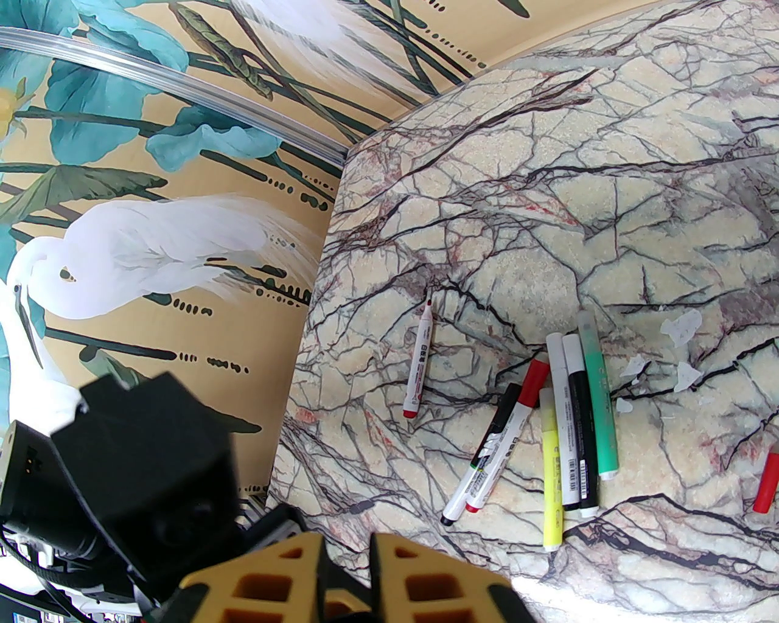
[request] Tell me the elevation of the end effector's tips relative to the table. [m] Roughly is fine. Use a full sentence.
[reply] To bring its tips level with the table, the hand must descend 0.24m.
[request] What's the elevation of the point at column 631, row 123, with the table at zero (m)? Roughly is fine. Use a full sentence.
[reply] Measured up from the table, the point at column 631, row 123 is at 0.00m.
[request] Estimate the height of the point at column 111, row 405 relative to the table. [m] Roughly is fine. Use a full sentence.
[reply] Measured up from the table, the point at column 111, row 405 is at 0.30m.
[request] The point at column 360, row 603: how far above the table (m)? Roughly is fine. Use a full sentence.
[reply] The point at column 360, row 603 is 0.22m above the table.
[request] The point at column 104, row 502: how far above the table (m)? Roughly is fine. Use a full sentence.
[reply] Relative to the table, the height of the point at column 104, row 502 is 0.30m.
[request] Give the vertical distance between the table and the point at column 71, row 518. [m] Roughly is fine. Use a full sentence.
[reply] The point at column 71, row 518 is 0.32m above the table.
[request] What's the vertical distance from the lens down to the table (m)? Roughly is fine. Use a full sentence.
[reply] The lens's height over the table is 0.31m.
